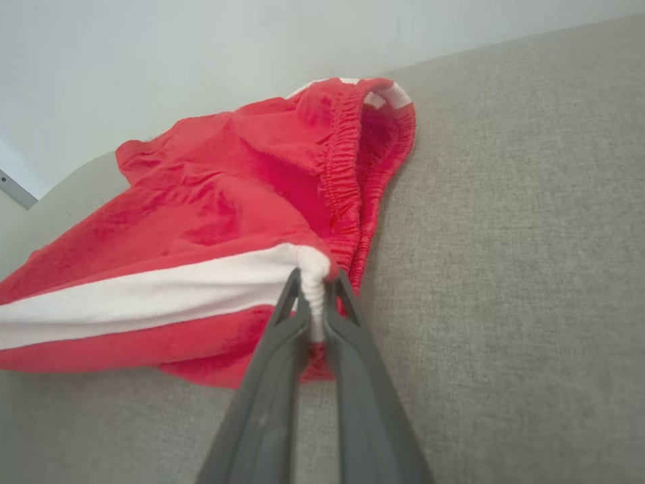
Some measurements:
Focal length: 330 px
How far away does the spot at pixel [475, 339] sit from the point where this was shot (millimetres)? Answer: 116 millimetres.
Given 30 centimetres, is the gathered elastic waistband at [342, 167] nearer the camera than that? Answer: yes
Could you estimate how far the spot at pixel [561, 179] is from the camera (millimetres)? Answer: The camera is 138 millimetres from the spot at pixel [561, 179].
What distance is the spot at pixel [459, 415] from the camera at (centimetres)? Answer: Maybe 10.5 centimetres.
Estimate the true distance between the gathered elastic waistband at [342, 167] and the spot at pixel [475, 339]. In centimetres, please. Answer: My estimate is 8.8 centimetres.
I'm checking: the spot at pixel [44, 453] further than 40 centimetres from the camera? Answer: no
